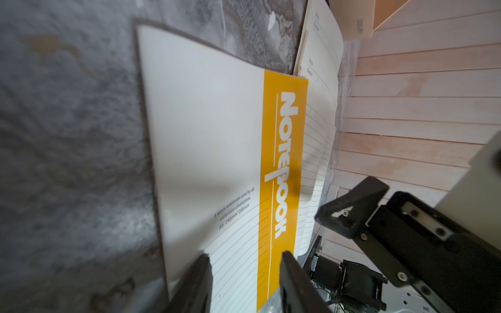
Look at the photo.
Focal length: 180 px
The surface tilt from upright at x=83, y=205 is 90°.
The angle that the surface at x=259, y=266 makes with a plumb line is 83°.
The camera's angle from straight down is 59°.
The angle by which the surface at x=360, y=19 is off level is 88°.
